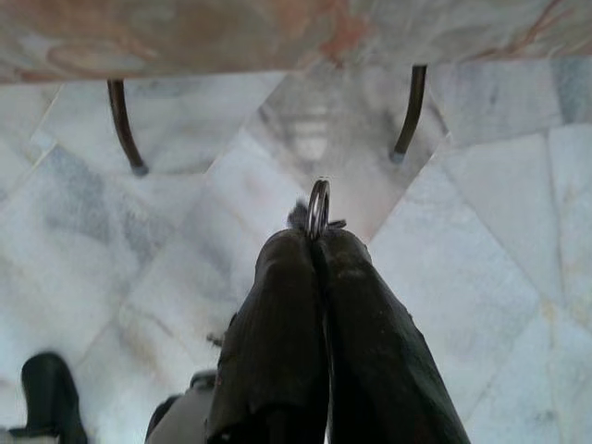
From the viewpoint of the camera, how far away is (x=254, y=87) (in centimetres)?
70.5

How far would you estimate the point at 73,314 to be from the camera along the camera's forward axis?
643 mm

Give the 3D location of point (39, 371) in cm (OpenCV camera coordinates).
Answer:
(-41.8, 25.4, 61.0)

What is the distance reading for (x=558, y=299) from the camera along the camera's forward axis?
706 millimetres

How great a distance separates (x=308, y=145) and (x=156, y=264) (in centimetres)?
34.9

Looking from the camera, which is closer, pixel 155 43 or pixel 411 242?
pixel 155 43

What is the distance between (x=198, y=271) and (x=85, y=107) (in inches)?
14.53

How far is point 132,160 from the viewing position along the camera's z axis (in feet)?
2.047

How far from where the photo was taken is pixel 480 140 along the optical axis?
28.44 inches

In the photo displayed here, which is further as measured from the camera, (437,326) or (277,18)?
(437,326)

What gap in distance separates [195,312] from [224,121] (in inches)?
13.83

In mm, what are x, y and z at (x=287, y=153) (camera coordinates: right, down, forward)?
(-11, -120, 693)

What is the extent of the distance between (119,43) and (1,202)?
0.472m

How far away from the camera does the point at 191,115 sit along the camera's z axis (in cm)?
69.2

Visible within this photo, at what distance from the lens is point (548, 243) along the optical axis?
716 mm

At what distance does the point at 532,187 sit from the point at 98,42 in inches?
30.07

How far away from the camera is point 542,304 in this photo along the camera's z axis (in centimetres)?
70.3

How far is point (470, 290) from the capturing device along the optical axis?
69.5cm

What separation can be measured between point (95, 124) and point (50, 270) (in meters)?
0.274

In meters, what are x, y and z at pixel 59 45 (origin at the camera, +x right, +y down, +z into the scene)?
(-0.232, -0.171, 0.368)

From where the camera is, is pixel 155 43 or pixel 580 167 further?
pixel 580 167
